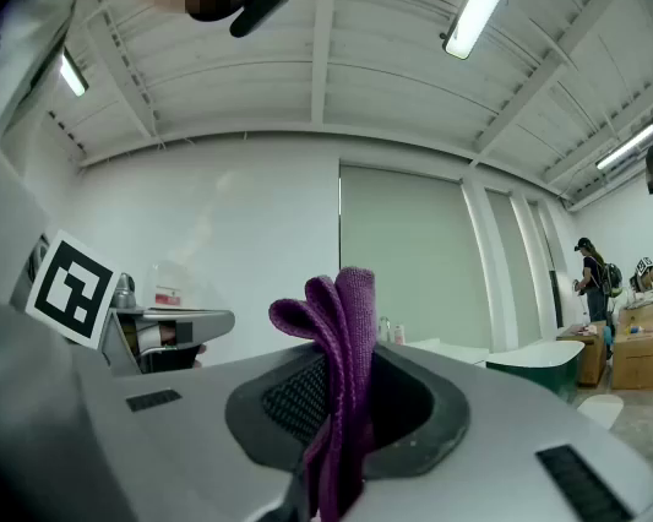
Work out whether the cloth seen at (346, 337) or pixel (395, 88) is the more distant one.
pixel (395, 88)

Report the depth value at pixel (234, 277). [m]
1.258 m

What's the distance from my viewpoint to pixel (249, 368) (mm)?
73 mm

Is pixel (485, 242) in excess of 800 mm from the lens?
yes

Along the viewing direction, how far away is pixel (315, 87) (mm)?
1139 mm

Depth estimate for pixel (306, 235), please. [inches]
53.9 in

